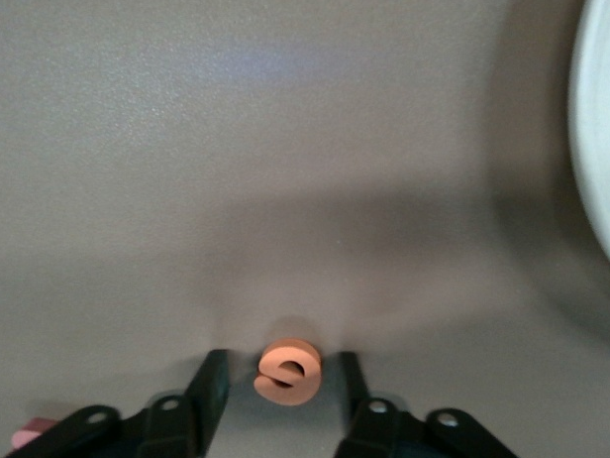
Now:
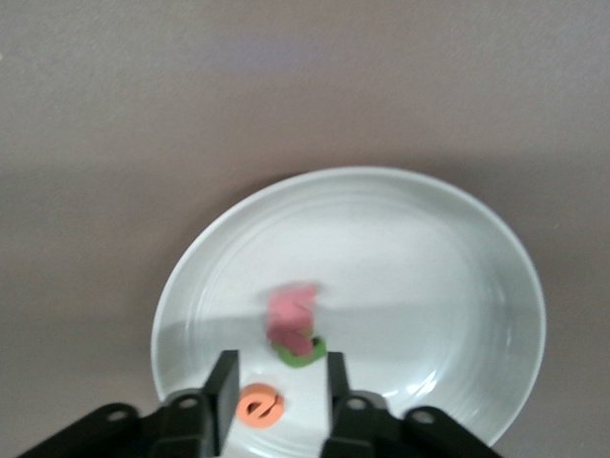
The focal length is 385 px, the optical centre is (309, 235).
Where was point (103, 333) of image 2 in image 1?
[422, 127]
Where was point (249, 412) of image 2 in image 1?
out of view
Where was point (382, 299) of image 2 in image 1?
out of view
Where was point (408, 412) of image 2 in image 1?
on the gripper
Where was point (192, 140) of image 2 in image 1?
out of view
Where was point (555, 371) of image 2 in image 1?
out of view
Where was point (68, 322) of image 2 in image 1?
[370, 115]
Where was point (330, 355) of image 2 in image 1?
on the gripper
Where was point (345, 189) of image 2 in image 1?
out of view
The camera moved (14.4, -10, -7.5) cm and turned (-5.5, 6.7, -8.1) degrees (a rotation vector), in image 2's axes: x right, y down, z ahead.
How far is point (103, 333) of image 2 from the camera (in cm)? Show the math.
Match in image 1: (422, 127)
Lens distortion: small
Corrected for the turn = (422, 127) rotated by (5.5, -6.7, 8.1) degrees = (394, 104)
Parallax in x = 394 − 103 = 291 px
Pixels from centre = 394 − 309 = 85 px
Depth = (focal length × move right − pixels from centre × move ahead) ÷ parallax = (385 × 14.4 − 85 × (-7.5)) ÷ 291 = (5544 − (-637.5)) ÷ 291 = 6181.5 ÷ 291 = 21.2 cm
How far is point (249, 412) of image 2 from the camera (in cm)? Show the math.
Match in image 1: out of view, so can't triangulate
Depth by eye ≈ 22.0 cm
